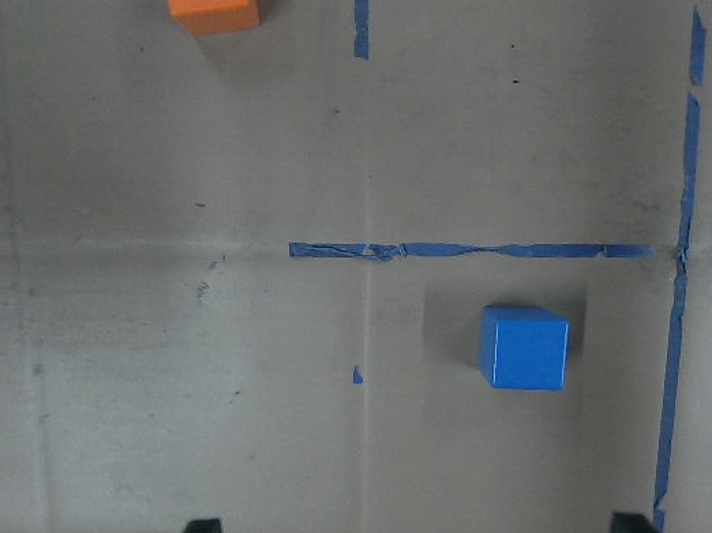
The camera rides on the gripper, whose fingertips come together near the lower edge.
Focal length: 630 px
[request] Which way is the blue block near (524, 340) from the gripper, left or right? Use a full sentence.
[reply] Relative to the gripper, the blue block near (524, 340) is on the right.
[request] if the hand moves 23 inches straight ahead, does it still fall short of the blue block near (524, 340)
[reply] No.
